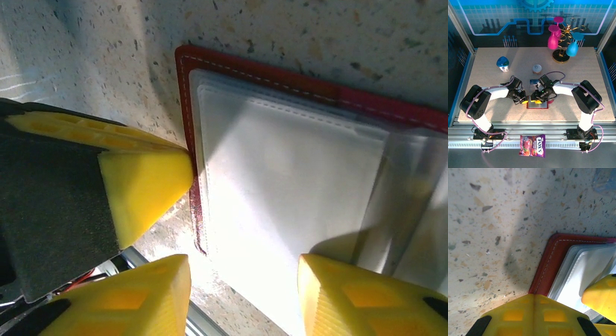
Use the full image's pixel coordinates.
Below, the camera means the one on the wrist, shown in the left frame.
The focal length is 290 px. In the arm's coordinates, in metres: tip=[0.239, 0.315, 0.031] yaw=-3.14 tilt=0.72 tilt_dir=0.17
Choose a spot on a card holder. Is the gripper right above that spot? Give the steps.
Card holder: at (335, 96)
Spot straight below the gripper: (268, 243)
Offset right in the image: about 0.013 m
Offset up in the image: about 0.055 m
Image right, in the arm's axes = (cos(yaw), sin(yaw)) = (cos(-3.14), sin(-3.14)) = (-1.000, -0.002)
Image up, in the arm's axes = (-sin(yaw), cos(yaw)) = (0.002, -1.000)
Move = offset right * image right + offset up * image up = 0.013 * (-1.000, -0.002) + 0.055 * (0.002, -1.000) = (-0.013, -0.055) m
Target = tip + move = (0.239, 0.315) + (-0.013, -0.055) = (0.226, 0.260) m
Length of the move = sqrt((-0.013)^2 + (-0.055)^2) = 0.057 m
Lined up (within 0.02 m)? 0.057 >= 0.02, so no
